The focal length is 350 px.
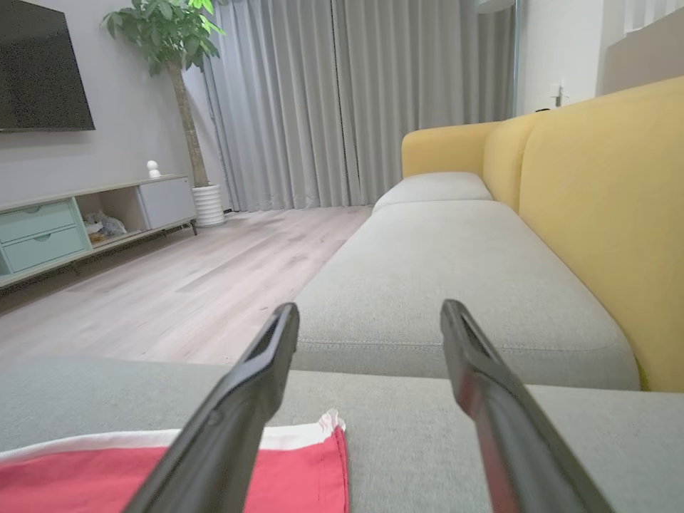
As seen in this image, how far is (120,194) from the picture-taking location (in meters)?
2.60

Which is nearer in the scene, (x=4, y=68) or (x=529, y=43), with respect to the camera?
(x=4, y=68)

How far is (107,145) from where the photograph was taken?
2741 mm

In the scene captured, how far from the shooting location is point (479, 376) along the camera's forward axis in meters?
0.08

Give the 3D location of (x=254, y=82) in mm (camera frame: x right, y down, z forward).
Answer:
(-864, -1731, 3704)

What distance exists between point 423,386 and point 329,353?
0.667ft

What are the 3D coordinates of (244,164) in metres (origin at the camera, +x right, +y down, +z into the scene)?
(-1.049, -0.993, 3.988)

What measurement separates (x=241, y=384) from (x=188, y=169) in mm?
3809

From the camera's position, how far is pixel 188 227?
3425 millimetres

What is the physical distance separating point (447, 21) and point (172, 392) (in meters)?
3.65

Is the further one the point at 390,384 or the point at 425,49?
the point at 425,49

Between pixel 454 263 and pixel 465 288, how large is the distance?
0.13 m

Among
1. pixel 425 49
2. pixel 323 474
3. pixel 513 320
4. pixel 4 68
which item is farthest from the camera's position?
pixel 425 49

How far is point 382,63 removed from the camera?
3.34m

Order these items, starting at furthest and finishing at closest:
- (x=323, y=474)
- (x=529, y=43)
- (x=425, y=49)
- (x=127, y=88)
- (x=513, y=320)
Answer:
1. (x=425, y=49)
2. (x=127, y=88)
3. (x=529, y=43)
4. (x=513, y=320)
5. (x=323, y=474)

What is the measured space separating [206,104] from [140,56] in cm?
84.4

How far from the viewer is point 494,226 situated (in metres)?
0.99

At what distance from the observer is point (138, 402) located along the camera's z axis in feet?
1.21

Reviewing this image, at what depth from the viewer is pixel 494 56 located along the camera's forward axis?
3095mm

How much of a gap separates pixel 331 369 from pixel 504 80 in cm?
345.9

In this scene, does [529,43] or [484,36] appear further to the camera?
[484,36]

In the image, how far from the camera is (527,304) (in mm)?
522

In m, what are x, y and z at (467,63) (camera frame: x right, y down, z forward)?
(1.115, -1.703, 3.161)
